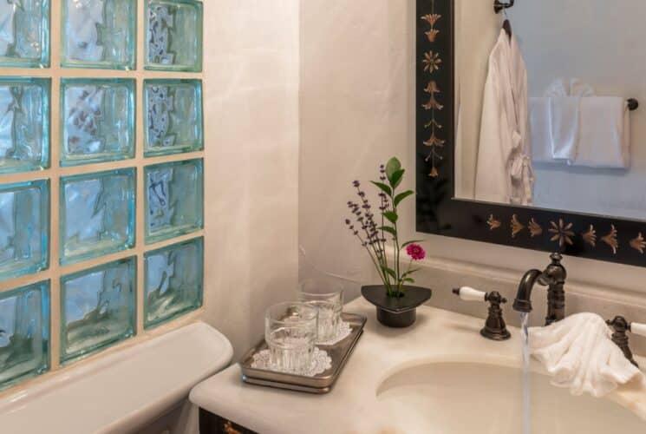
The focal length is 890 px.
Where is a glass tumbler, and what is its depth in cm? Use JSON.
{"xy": [290, 336], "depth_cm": 143.4}
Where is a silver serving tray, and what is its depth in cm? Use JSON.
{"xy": [301, 380], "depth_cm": 135.6}
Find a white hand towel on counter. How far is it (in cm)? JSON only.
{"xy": [582, 355], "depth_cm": 138.5}
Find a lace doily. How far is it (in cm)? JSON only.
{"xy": [312, 371], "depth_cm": 138.3}
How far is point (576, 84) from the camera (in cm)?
149.8
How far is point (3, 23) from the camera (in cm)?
130.5
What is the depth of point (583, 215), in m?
1.493
